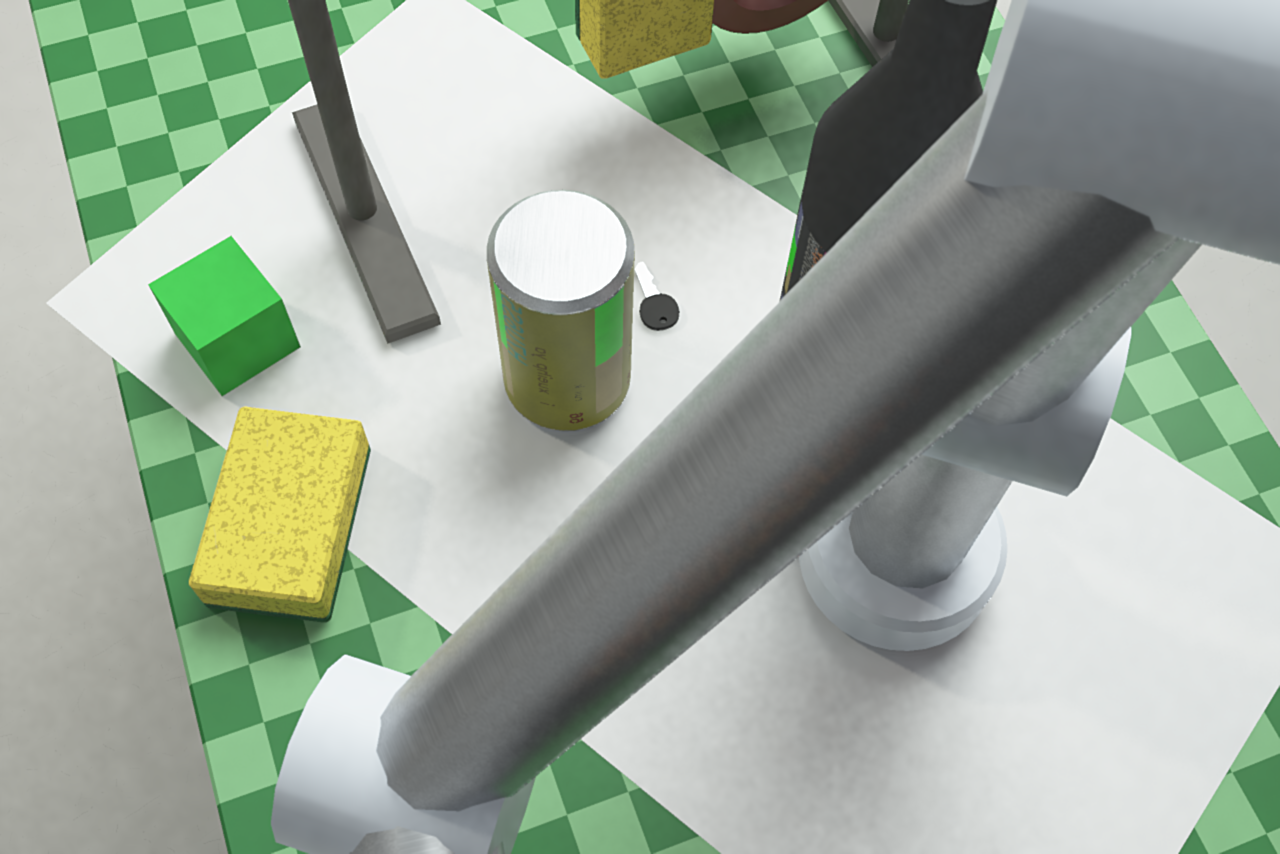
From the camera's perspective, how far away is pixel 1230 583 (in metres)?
0.68

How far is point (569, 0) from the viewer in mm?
838

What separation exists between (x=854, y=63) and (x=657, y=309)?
8.31 inches

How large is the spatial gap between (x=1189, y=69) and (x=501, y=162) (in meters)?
0.55

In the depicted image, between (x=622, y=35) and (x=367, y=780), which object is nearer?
(x=367, y=780)

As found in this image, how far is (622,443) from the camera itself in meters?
0.70

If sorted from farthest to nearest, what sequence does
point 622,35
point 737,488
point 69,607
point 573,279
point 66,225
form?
1. point 66,225
2. point 69,607
3. point 622,35
4. point 573,279
5. point 737,488

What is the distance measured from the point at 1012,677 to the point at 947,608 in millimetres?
55

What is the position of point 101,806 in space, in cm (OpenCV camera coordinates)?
(-48.5, 34.2, 124.6)

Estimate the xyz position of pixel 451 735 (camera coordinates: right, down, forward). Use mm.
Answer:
(-62, 101, 454)

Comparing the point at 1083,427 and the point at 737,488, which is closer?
the point at 737,488

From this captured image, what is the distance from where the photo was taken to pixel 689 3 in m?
0.72

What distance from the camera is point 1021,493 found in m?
0.70

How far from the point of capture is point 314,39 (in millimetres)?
623

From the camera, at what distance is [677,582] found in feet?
1.28

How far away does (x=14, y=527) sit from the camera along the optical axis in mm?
1366

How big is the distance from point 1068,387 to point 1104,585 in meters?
0.26
